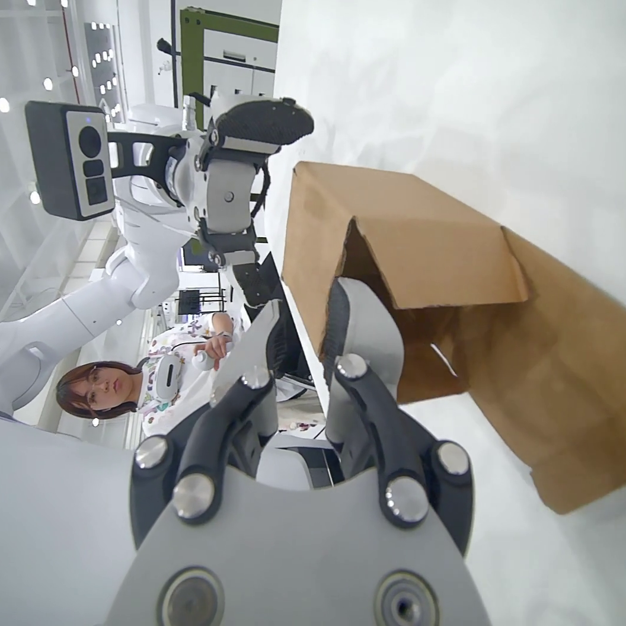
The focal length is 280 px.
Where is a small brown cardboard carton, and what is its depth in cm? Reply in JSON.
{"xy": [585, 392], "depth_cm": 9.9}
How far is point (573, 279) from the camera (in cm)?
10.2
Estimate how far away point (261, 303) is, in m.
0.215
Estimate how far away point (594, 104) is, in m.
0.089
